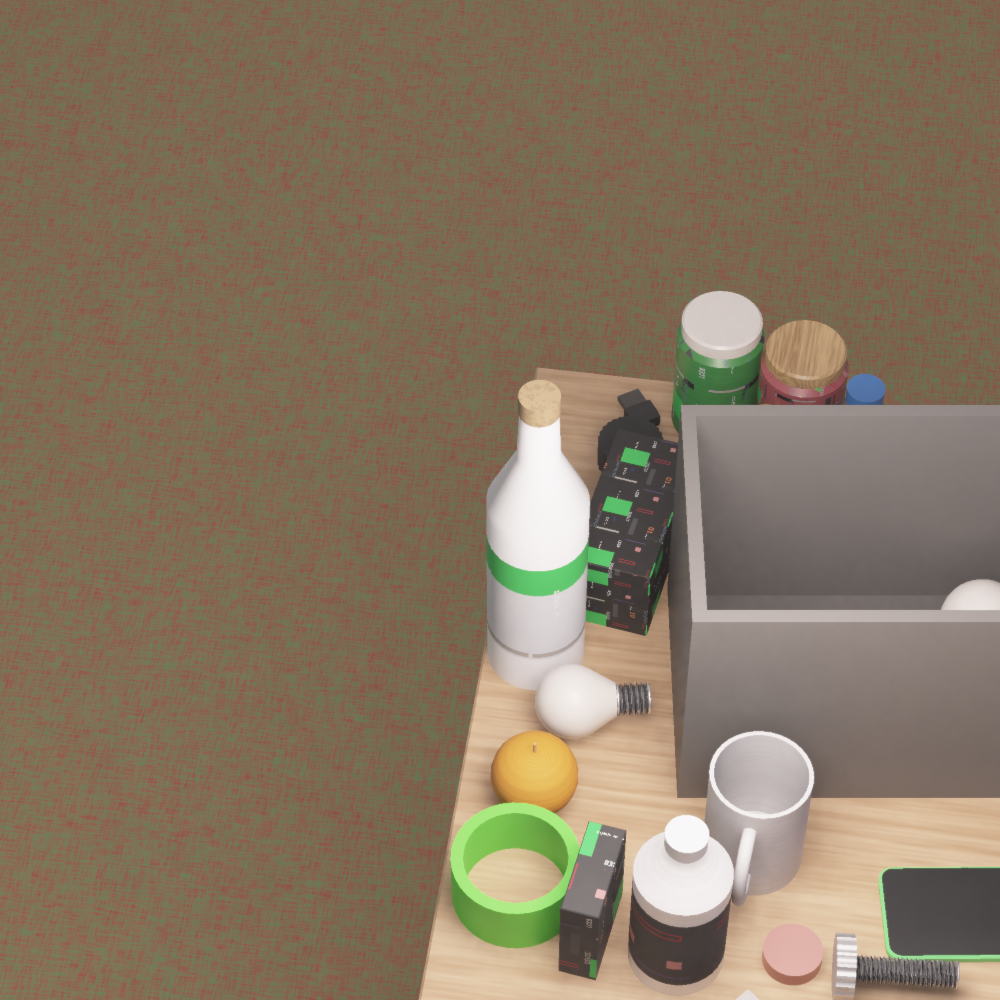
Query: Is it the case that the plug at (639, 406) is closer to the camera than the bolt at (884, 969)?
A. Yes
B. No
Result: B
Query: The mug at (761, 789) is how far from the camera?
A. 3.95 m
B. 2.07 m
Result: B
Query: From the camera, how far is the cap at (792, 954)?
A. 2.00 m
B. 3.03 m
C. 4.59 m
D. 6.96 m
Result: A
